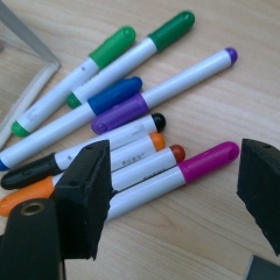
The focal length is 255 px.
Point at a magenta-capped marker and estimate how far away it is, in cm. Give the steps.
Location: (207, 160)
Opposite edges: (205, 150), (214, 169)
Apparent span = √((214 − 205)² + (169 − 150)²) = 21 px
Actual span ≈ 1.5 cm
Distance from the camera = focal length × actual span / apparent span = 255 × 1.5 / 21 = 18.2 cm
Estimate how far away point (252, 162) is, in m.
0.093
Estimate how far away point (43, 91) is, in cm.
22.6
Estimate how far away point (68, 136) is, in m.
0.213
